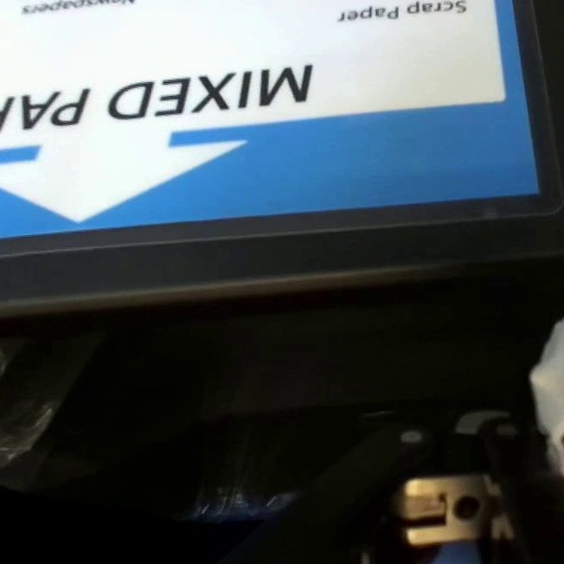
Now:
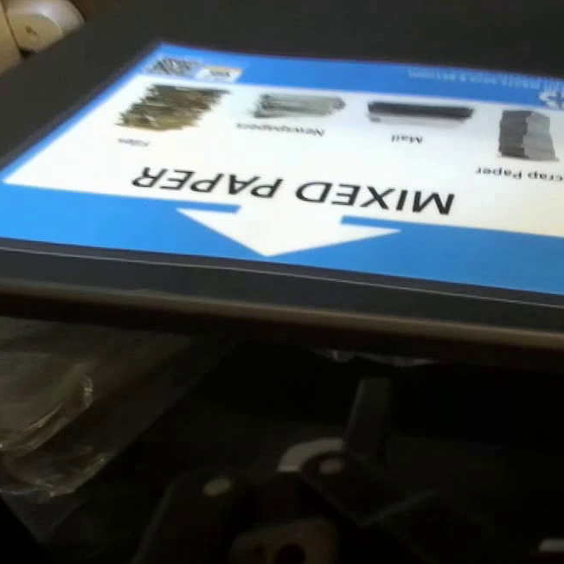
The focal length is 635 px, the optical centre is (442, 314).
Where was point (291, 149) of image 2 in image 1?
[96, 34]
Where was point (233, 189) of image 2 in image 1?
[29, 121]
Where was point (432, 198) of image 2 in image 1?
[285, 77]
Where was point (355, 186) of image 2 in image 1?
[183, 80]
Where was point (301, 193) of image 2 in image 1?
[115, 107]
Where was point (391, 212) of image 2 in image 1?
[232, 113]
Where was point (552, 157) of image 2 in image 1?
out of view
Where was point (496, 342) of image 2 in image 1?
[383, 285]
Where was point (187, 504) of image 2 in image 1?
on the gripper
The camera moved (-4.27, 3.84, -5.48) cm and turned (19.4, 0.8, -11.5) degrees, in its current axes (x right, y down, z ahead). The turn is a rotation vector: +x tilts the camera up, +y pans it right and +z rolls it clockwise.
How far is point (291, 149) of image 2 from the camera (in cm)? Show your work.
In image 1: (96, 34)
Lens distortion: small
Corrected for the turn = (96, 34) rotated by (-19.4, -0.8, 11.5) degrees = (156, 206)
Disparity in x = 156 - 291 = -135 px
Pixels from centre = 156 - 442 = -286 px
Depth = (focal length × move right - pixels from centre × move ahead) / disparity = (635 × (-4.27) - (-286) × (-5.48)) / (-135) = (-2711.45 - 1567.28) / (-135) = -4278.73 / (-135) = 31.7 cm
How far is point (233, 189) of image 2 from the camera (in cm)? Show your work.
In image 1: (29, 121)
Lens distortion: small
Corrected for the turn = (29, 121) rotated by (-19.4, -0.8, 11.5) degrees = (66, 265)
Disparity in x = 66 - 233 = -167 px
Pixels from centre = 66 - 442 = -376 px
Depth = (focal length × move right - pixels from centre × move ahead) / disparity = (635 × (-4.27) - (-376) × (-5.48)) / (-167) = (-2711.45 - 2060.48) / (-167) = -4771.93 / (-167) = 28.6 cm
